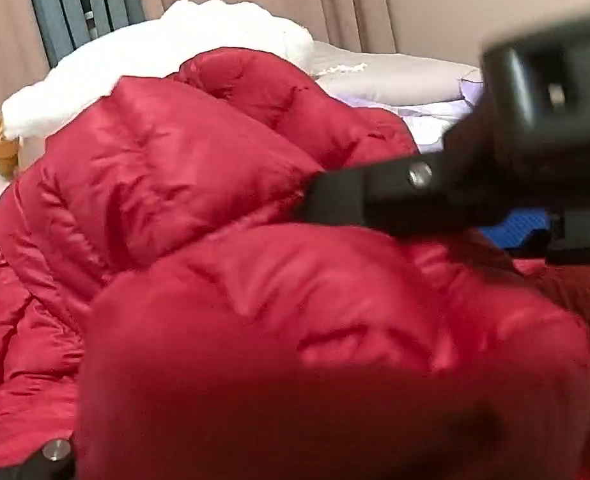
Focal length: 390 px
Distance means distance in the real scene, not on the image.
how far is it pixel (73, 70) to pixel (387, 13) My estimate is 128.4cm.
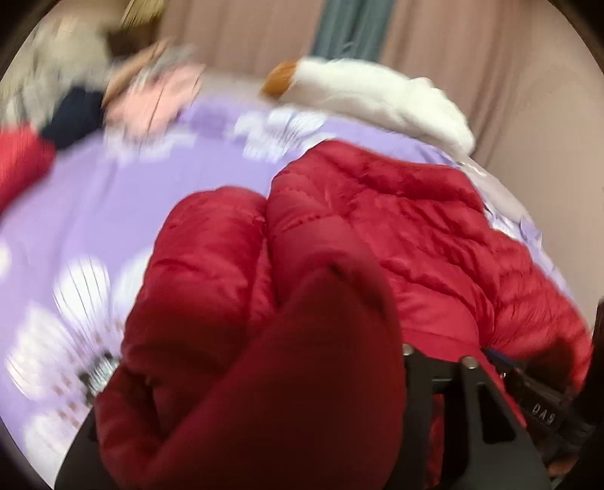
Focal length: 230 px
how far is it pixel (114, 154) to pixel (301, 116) My estimate is 39.9cm.
